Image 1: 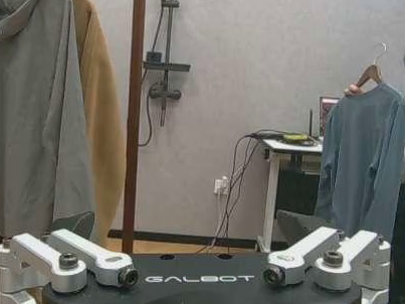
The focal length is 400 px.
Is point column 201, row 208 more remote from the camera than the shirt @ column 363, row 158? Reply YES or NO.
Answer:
YES
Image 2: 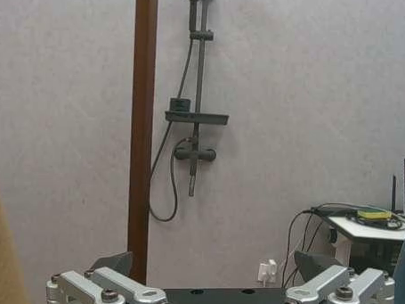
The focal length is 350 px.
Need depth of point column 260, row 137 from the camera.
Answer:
The estimated depth of point column 260, row 137 from the camera is 1.67 meters.
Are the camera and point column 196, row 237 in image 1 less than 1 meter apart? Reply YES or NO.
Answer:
NO
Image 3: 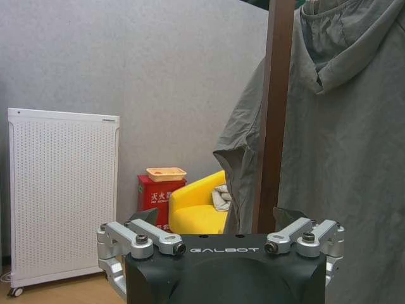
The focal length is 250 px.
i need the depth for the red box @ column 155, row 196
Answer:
The red box @ column 155, row 196 sits 1.75 meters from the camera.
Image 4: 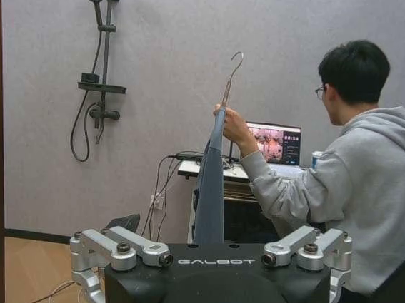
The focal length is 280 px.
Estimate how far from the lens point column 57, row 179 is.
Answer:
Point column 57, row 179 has a depth from the camera of 1.90 meters.
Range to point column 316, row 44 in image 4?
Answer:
The camera is separated from point column 316, row 44 in image 4 by 1.74 meters.
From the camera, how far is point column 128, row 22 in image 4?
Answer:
Judging by eye, point column 128, row 22 in image 4 is 1.75 meters from the camera.
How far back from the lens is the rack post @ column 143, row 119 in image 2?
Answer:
Relative to the camera, the rack post @ column 143, row 119 in image 2 sits at a depth of 0.82 meters.
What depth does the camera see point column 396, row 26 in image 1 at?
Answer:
The depth of point column 396, row 26 in image 1 is 2.43 meters.
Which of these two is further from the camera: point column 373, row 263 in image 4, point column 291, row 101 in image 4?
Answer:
Comparing point column 373, row 263 in image 4 with point column 291, row 101 in image 4, the object at greater depth is point column 291, row 101 in image 4.
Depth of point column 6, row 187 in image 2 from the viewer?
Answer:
Point column 6, row 187 in image 2 sits 1.69 meters from the camera.
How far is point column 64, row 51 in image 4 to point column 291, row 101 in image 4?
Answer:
Point column 64, row 51 in image 4 and point column 291, row 101 in image 4 are 1.48 meters apart.
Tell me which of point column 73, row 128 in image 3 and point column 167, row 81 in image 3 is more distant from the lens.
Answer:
Of the two, point column 73, row 128 in image 3 and point column 167, row 81 in image 3, the farther is point column 167, row 81 in image 3.
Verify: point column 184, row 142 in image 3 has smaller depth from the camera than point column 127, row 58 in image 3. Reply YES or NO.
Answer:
NO
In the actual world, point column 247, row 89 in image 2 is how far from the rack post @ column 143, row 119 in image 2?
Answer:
The rack post @ column 143, row 119 in image 2 lies at a distance from point column 247, row 89 in image 2 of about 0.93 meters.
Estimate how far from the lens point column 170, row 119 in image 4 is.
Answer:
Point column 170, row 119 in image 4 has a depth from the camera of 1.83 meters.
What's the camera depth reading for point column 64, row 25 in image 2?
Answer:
The distance between the lens and point column 64, row 25 in image 2 is 1.66 meters.
